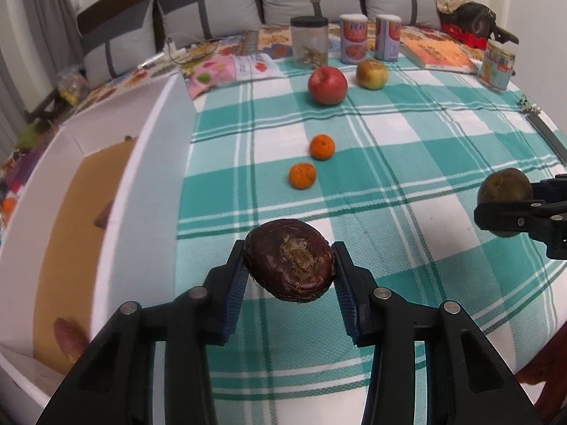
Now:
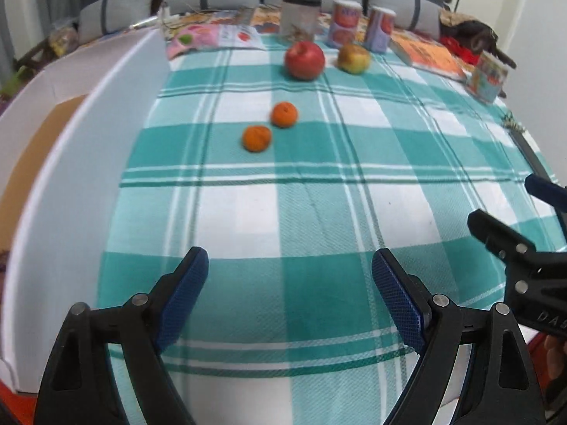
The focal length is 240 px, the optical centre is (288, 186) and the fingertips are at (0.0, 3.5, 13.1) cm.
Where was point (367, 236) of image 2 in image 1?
[416, 252]
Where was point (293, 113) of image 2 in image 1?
[330, 144]
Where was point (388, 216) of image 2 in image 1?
[432, 230]
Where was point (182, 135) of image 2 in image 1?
[228, 180]
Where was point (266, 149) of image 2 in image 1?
[313, 184]
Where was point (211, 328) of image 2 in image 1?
[289, 356]
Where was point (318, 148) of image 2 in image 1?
[359, 175]
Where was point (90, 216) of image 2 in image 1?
[157, 273]
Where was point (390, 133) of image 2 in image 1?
[421, 146]
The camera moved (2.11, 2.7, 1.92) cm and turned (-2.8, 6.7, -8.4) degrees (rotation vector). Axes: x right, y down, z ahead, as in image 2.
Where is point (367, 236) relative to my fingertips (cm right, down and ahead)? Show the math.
In image 1: (416, 252)
Lens distortion: too large to triangulate
Estimated depth ≈ 21.1 cm
Right of the camera ≈ 7.3 cm
Down from the camera ≈ 4.7 cm
Offset = (right, down, depth) − fingertips = (7.3, 4.7, 21.1) − (0.0, 3.5, 13.1) = (7.3, 1.2, 8.0) cm
If I closed now, would that point be between the fingertips? no
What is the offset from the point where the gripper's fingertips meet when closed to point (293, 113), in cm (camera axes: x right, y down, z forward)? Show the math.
In image 1: (330, 144)
Lens distortion: too large to triangulate
Estimated depth ≈ 28.3 cm
Right of the camera ≈ 0.6 cm
Down from the camera ≈ -8.9 cm
Offset = (right, down, depth) − fingertips = (0.6, -8.9, 28.3) − (0.0, 3.5, 13.1) = (0.6, -12.4, 15.2) cm
If I closed now, would that point be between the fingertips? no
